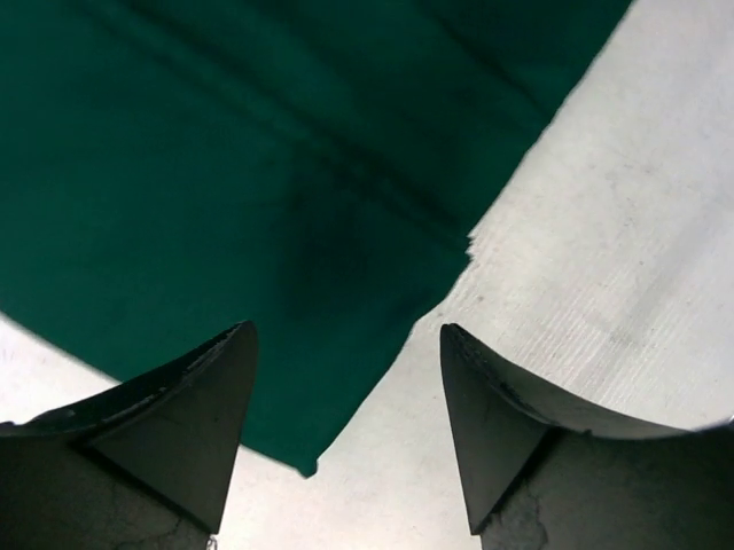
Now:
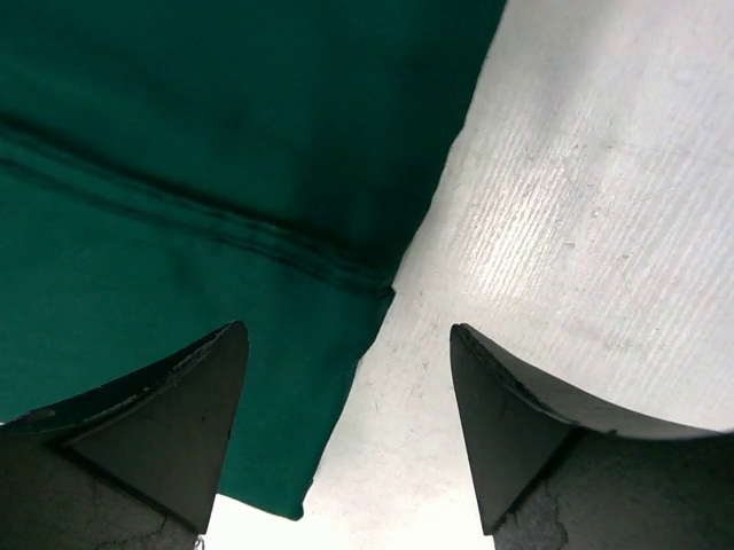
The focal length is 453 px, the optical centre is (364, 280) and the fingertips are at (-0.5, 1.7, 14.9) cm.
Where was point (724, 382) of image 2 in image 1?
[691, 383]
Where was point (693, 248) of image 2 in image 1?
[689, 265]
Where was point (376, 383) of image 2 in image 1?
[416, 344]
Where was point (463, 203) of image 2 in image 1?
[532, 192]
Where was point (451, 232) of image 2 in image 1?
[516, 215]
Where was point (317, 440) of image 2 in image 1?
[360, 390]
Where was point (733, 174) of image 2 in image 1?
[725, 213]
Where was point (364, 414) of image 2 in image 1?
[396, 374]
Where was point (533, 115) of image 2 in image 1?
[600, 133]
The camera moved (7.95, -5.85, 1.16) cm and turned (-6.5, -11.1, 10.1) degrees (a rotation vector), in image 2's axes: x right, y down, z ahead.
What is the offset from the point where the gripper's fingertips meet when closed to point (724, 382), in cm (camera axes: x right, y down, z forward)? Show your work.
Same point in image 1: (691, 383)
Lens distortion: small
With the camera's turn undone = (691, 383) rotated by (6.5, 11.1, -10.1) degrees = (854, 267)
Disparity in x = 854 - 724 = 130 px
Pixels from centre = 854 - 364 = 490 px
Depth = (focal length × move right - pixels from centre × move ahead) / disparity = (453 × 7.95 - 490 × 1.16) / 130 = (3601.35 - 568.4) / 130 = 3032.95 / 130 = 23.3 cm
Right of the camera ≈ 18.8 cm
Down from the camera ≈ 5.3 cm
Offset = (right, down, depth) - fingertips = (18.8, 5.3, 23.3) - (-0.5, 1.7, 14.9) = (19.3, 3.6, 8.4) cm
Would closing now pinch that exact spot? no
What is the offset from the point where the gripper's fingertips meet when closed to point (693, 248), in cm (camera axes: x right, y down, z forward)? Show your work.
Same point in image 1: (689, 265)
Lens distortion: small
With the camera's turn undone = (689, 265) rotated by (6.5, 11.1, -10.1) degrees = (839, 128)
Disparity in x = 839 - 693 = 146 px
Pixels from centre = 839 - 364 = 475 px
Depth = (focal length × move right - pixels from centre × move ahead) / disparity = (453 × 7.95 - 475 × 1.16) / 146 = (3601.35 - 551) / 146 = 3050.35 / 146 = 20.9 cm
Right of the camera ≈ 15.4 cm
Down from the camera ≈ -1.5 cm
Offset = (right, down, depth) - fingertips = (15.4, -1.5, 20.9) - (-0.5, 1.7, 14.9) = (15.9, -3.2, 6.0) cm
Would closing now pinch that exact spot? no
